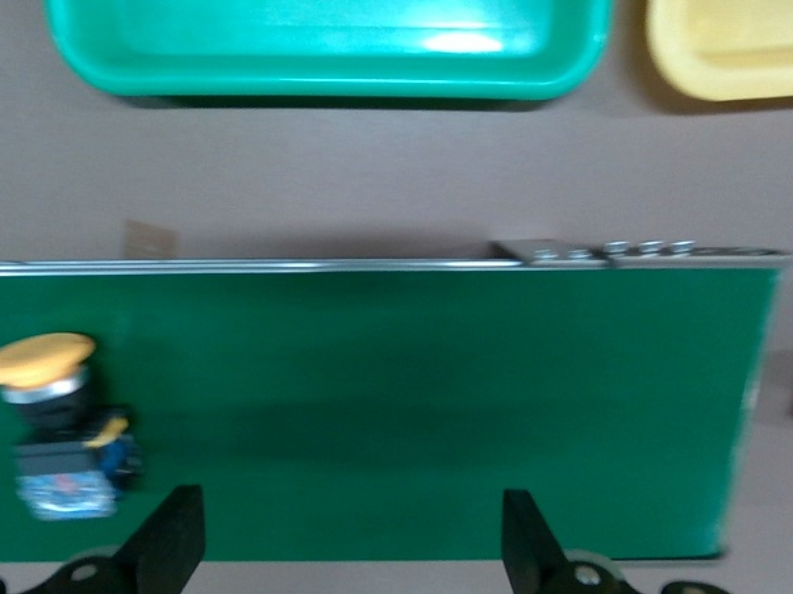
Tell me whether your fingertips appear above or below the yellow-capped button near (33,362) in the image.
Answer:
below
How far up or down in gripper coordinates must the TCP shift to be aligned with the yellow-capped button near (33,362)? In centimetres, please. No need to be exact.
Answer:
up by 4 cm
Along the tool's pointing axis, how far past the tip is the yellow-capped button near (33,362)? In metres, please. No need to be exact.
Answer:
~0.04 m
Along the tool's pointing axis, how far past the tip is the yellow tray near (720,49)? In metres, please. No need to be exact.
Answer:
~0.11 m
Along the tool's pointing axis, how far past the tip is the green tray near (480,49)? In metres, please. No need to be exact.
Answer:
~0.11 m
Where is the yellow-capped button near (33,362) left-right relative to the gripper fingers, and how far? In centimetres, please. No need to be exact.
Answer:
left by 13 cm
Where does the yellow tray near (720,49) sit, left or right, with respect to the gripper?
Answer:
right
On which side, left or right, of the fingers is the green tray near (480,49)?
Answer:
right
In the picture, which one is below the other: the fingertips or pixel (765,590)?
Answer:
pixel (765,590)
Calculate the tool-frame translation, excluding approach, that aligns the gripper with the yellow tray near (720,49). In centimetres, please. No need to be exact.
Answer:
right by 17 cm / up by 18 cm
